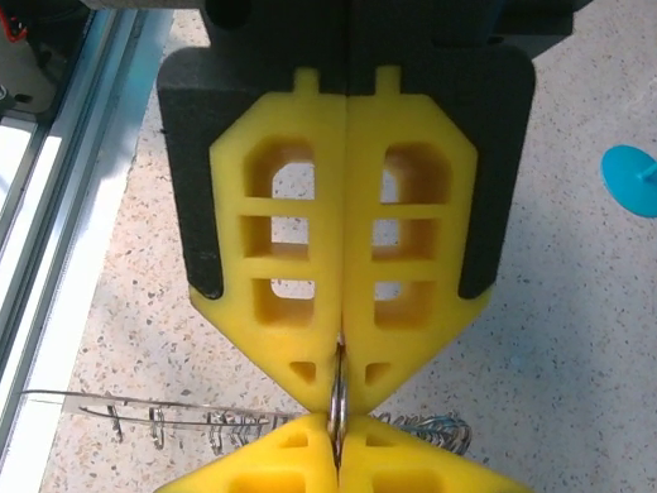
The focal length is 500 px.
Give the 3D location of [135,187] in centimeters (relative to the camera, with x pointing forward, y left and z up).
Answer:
(32.6, 12.7, 3.9)

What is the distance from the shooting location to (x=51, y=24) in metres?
0.345

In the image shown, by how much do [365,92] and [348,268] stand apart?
1.08 inches

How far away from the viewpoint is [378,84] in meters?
0.070

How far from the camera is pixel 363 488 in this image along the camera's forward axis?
0.212 feet

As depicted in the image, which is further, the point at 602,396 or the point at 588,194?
the point at 588,194

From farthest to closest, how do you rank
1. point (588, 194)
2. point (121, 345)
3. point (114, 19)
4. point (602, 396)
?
1. point (588, 194)
2. point (114, 19)
3. point (602, 396)
4. point (121, 345)

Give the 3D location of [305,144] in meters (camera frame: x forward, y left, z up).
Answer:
(0.074, 0.003, 0.015)

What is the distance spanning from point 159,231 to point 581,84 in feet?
1.382

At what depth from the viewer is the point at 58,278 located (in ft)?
0.967

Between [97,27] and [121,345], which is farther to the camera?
[97,27]

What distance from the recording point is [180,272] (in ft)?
1.020

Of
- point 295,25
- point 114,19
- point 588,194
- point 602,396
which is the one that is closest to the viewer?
point 295,25

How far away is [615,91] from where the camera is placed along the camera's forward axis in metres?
0.492

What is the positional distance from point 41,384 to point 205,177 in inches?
9.94

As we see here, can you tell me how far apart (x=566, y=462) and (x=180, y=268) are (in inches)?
11.19

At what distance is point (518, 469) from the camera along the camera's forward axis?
0.314m

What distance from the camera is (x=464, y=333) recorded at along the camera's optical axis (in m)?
0.343

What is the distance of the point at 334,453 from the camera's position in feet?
0.246

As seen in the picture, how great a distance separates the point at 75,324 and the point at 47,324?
0.015m

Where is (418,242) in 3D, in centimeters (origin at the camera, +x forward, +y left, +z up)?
(8.4, -1.5, 0.1)

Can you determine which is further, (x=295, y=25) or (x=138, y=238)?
(x=138, y=238)

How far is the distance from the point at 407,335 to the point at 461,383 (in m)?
0.264
